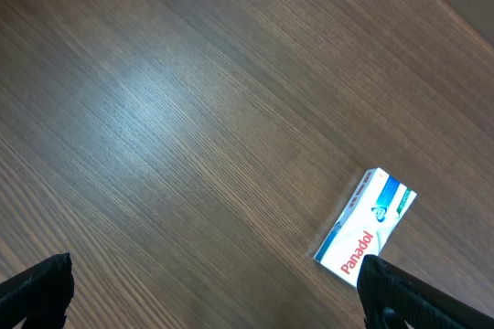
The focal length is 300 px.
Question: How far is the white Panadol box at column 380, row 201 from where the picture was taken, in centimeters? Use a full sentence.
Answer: The white Panadol box at column 380, row 201 lies at roughly 30.9 cm from the camera.

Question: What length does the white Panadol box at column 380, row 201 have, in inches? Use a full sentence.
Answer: Measured along its longest side, the white Panadol box at column 380, row 201 is about 4.6 in.

